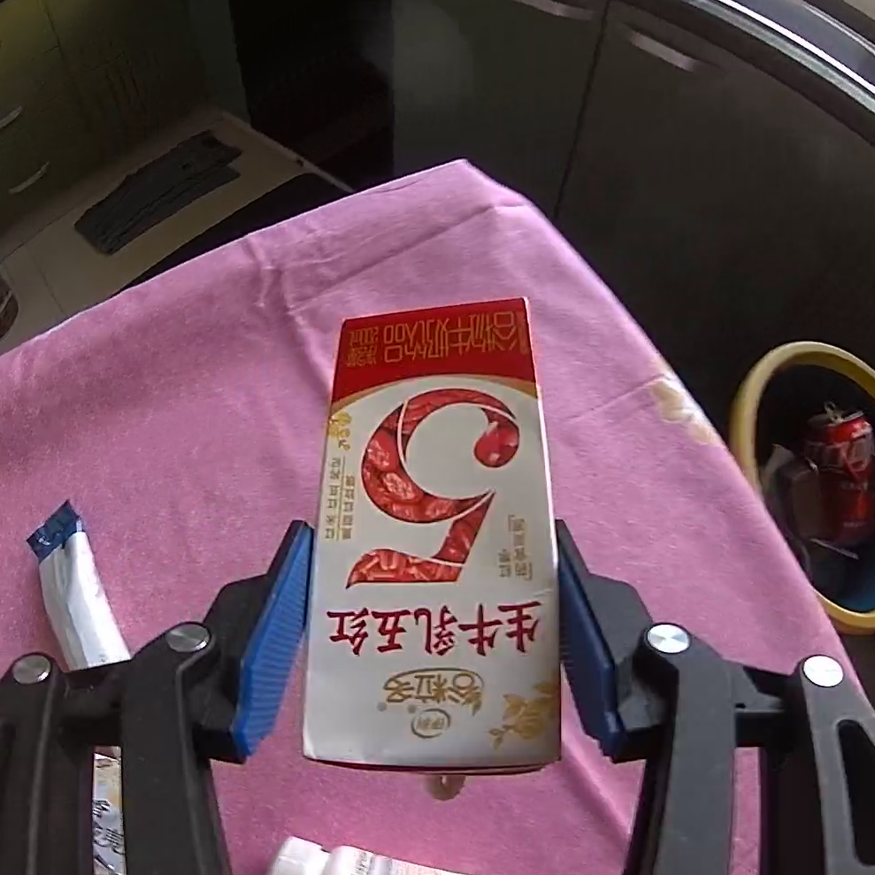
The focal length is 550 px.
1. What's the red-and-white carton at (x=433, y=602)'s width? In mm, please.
About 51 millimetres, judging by the image.
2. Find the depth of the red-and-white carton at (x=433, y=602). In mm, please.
Its depth is about 104 millimetres.
